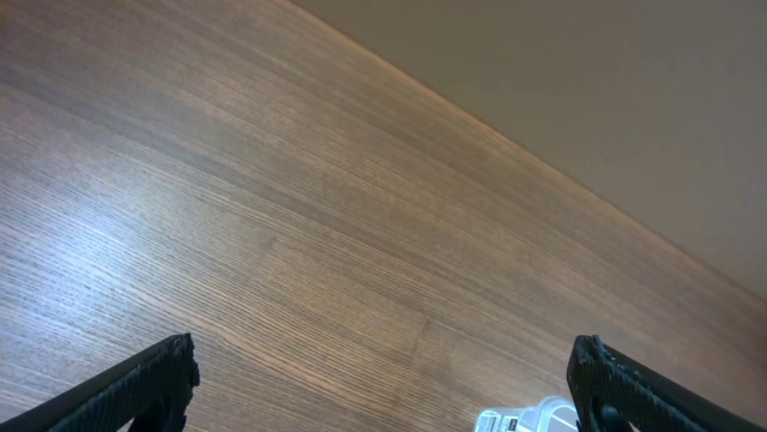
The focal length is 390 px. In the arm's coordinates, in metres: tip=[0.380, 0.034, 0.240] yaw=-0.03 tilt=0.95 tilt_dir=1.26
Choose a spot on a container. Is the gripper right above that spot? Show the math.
Container: at (553, 415)
Where the gripper would land: (266, 383)
Gap right in the picture ≈ 0.192 m
Gap up in the picture ≈ -0.020 m
Picture right, in the arm's axes = (cos(yaw), sin(yaw)) = (cos(-0.03), sin(-0.03)) = (1.000, -0.030)
Picture up, in the arm's axes = (-sin(yaw), cos(yaw)) = (0.030, 1.000)
Move = gap right × picture right + gap up × picture up = 0.192 × (1.000, -0.030) + (-0.020) × (0.030, 1.000) = (0.191, -0.026) m
Goal = tip + move = (0.380, 0.034) + (0.191, -0.026) = (0.571, 0.008) m
Distance to move = √(0.191² + (-0.026)²) = 0.193 m
Lined up (within 0.02 m)? 0.193 ≥ 0.02, so no
